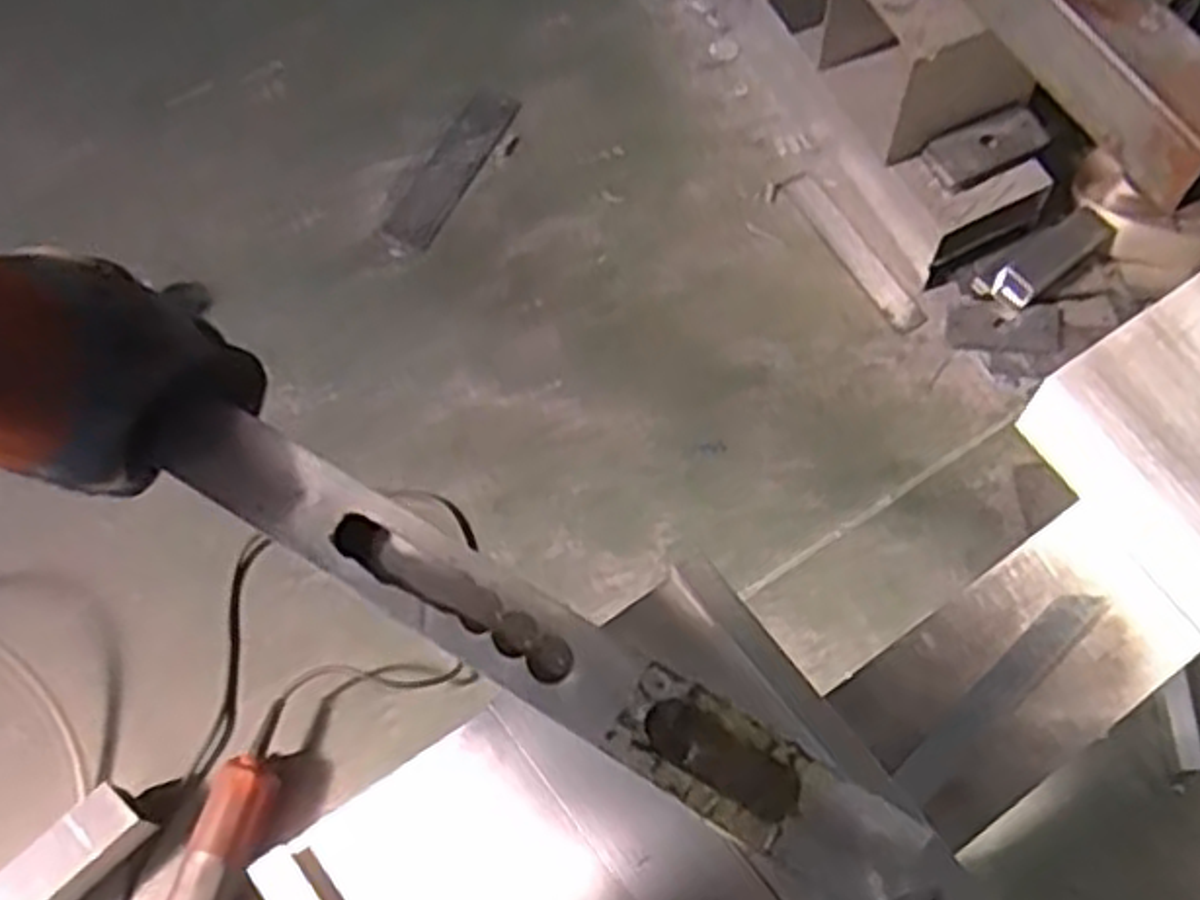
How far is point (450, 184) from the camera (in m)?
1.302
